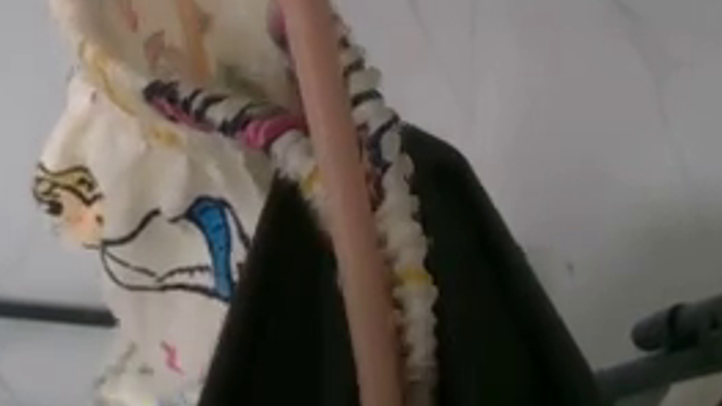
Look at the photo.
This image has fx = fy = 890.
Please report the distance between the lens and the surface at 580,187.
114.2 cm.
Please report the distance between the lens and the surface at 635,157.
116.2 cm.
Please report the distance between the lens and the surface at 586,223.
113.0 cm.
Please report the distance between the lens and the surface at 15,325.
101.5 cm.
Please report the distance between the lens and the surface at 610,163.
115.6 cm.
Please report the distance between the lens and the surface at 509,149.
114.6 cm.
